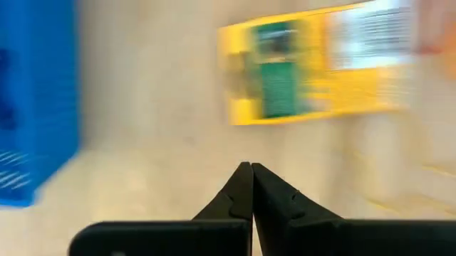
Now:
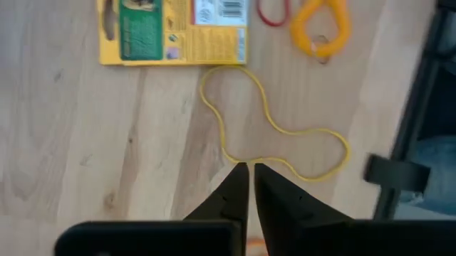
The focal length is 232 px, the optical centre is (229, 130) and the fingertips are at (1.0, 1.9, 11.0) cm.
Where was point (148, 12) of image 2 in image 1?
[285, 63]
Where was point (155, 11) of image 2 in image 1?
[293, 62]
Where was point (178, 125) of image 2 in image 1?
[314, 173]
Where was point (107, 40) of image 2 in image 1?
[238, 99]
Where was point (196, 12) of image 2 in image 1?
[338, 56]
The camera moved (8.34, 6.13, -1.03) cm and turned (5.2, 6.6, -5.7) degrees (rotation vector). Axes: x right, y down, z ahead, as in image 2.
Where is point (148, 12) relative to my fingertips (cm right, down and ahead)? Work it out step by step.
Same point in image 1: (285, 63)
Lens distortion: small
With the camera's turn undone = (285, 63) rotated by (-5.2, -6.6, 5.7) degrees = (262, 91)
Disparity in x = 262 − 148 = 114 px
Pixels from centre = 262 − 229 = 33 px
Depth = (focal length × move right − pixels from centre × move ahead) ÷ disparity = (232 × 8.34 − 33 × (-1.03)) ÷ 114 = (1934.88 − (-33.99)) ÷ 114 = 1968.87 ÷ 114 = 17.3 cm
Right of the camera ≈ -6.1 cm
Down from the camera ≈ -9.0 cm
Offset = (right, down, depth) − fingertips = (-6.1, -9.0, 17.3) − (1.0, 1.9, 11.0) = (-7.1, -10.9, 6.3) cm
Between the fingers? no
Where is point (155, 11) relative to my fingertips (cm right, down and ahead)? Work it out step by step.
Same point in image 1: (293, 62)
Lens distortion: small
With the camera's turn undone = (293, 62) rotated by (-5.2, -6.6, 5.7) degrees = (269, 91)
Disparity in x = 269 − 155 = 114 px
Pixels from centre = 269 − 229 = 40 px
Depth = (focal length × move right − pixels from centre × move ahead) ÷ disparity = (232 × 8.34 − 40 × (-1.03)) ÷ 114 = (1934.88 − (-41.2)) ÷ 114 = 1976.08 ÷ 114 = 17.3 cm
Right of the camera ≈ -5.6 cm
Down from the camera ≈ -9.0 cm
Offset = (right, down, depth) − fingertips = (-5.6, -9.0, 17.3) − (1.0, 1.9, 11.0) = (-6.6, -10.9, 6.3) cm
Between the fingers? no
